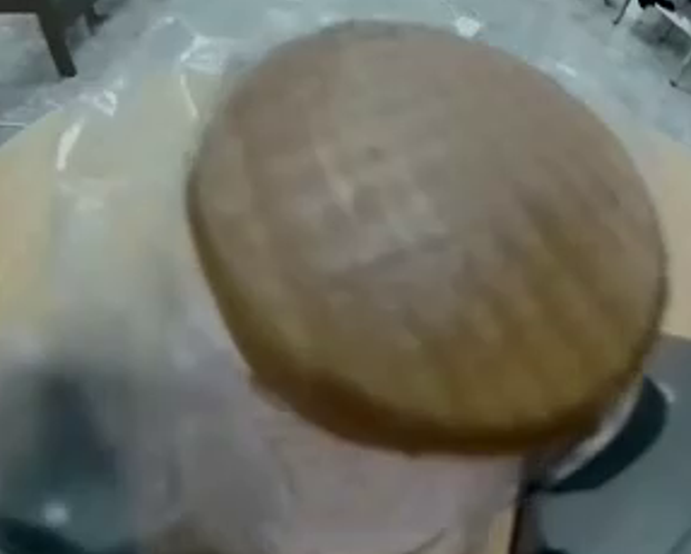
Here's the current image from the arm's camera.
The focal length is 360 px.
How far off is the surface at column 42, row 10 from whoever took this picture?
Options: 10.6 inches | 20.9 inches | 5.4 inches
20.9 inches

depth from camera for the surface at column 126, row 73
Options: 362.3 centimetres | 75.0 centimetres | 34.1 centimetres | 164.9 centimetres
75.0 centimetres

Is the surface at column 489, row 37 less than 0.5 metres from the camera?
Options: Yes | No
No

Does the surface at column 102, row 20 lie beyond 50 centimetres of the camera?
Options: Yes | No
Yes

